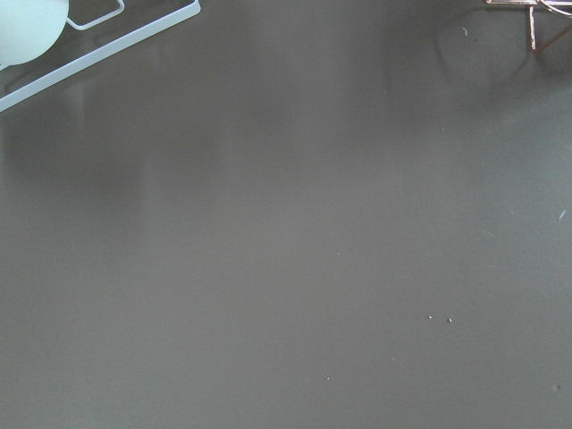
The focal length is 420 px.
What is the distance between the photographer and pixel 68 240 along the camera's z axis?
342 millimetres

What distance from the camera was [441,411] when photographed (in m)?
0.334

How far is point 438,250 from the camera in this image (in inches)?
13.47

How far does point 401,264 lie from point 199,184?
17.9 centimetres

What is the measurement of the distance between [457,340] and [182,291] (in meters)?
0.226

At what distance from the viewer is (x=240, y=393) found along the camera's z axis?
0.334m

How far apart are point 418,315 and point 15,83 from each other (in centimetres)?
38.8

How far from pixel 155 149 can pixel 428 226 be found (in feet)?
0.774

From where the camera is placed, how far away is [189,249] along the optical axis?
1.121ft

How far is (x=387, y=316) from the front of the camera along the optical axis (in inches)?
13.33

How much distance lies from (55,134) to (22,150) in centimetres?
3.1

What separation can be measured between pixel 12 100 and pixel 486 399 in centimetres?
46.1

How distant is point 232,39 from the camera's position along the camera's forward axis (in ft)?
1.158

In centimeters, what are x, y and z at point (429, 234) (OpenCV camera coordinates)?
(11.8, 1.5, 34.3)

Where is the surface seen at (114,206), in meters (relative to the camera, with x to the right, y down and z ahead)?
(-0.142, -0.008, 0.344)

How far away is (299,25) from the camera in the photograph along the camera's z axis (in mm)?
354

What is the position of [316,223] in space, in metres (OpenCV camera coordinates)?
(0.025, 0.006, 0.344)

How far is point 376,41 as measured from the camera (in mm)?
353
